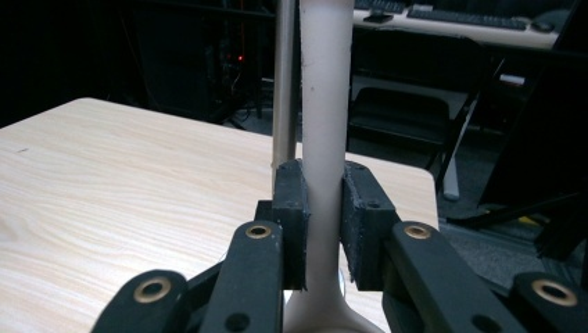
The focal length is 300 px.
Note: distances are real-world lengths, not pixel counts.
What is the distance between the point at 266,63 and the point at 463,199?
1.647 meters

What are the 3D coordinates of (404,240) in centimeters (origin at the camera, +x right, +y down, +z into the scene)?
(2.5, 1.7, 6.8)

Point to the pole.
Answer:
(282, 83)

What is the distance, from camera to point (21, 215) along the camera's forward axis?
40.0 cm

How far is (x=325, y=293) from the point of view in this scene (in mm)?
99

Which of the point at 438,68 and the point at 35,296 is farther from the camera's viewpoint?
the point at 438,68

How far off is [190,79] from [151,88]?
0.237 metres

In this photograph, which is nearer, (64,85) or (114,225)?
(114,225)

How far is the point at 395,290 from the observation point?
2.83 inches

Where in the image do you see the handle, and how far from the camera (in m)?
(323, 89), 0.080 m

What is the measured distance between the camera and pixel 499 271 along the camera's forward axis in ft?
3.698

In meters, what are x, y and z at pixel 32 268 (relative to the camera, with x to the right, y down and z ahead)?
(-0.293, 0.115, 0.336)

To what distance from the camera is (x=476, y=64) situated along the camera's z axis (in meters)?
0.948

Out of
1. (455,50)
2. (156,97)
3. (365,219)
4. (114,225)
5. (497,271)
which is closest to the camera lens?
(365,219)

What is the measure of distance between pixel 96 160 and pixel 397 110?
43.67 inches

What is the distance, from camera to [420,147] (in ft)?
3.679

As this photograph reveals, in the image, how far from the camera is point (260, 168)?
1.697 feet

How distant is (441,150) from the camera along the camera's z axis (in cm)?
109.6

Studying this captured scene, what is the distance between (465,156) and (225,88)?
5.083 feet
